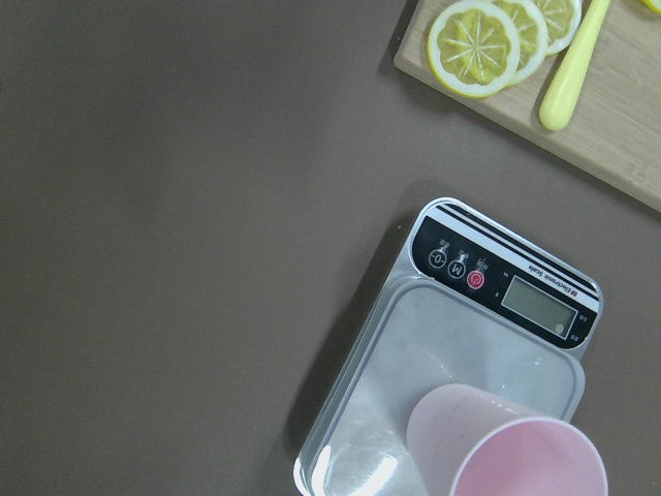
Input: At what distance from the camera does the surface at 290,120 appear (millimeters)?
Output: About 300 mm
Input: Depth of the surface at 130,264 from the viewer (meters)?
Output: About 0.286 m
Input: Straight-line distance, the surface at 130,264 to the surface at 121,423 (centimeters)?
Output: About 9.6 cm
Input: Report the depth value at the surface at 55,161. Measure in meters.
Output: About 0.276 m
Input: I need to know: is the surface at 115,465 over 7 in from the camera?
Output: Yes
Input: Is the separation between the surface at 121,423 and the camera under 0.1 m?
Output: No
